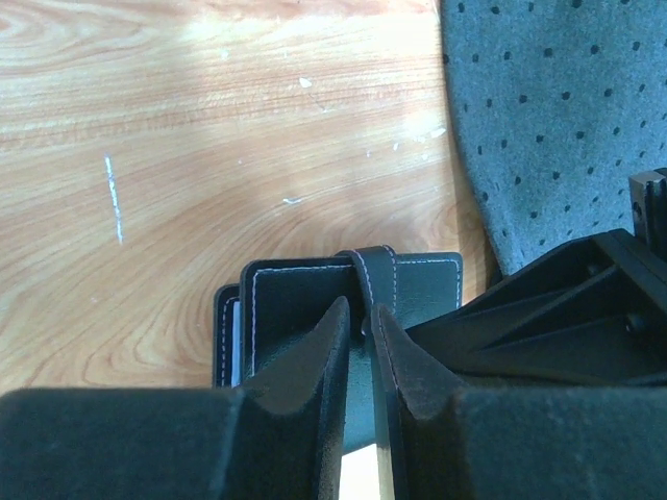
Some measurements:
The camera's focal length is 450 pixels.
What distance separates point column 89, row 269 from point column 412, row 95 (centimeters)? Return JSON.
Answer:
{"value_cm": 13.3}
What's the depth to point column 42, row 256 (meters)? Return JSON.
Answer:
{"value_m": 0.117}
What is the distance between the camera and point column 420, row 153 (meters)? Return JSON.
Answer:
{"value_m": 0.191}
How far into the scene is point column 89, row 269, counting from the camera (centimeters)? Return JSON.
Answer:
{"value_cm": 12.4}
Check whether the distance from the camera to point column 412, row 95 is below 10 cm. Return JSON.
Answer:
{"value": false}
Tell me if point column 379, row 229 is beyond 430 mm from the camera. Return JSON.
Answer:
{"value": false}
